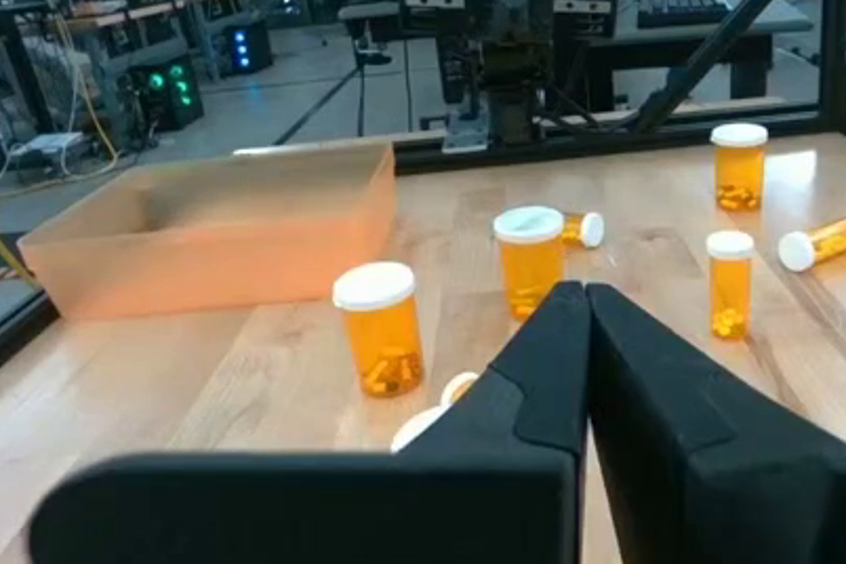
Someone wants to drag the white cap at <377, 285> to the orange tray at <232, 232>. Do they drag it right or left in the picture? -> left
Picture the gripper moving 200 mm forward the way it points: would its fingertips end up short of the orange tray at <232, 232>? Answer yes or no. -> yes
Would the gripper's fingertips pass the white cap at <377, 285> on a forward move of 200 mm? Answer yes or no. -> no
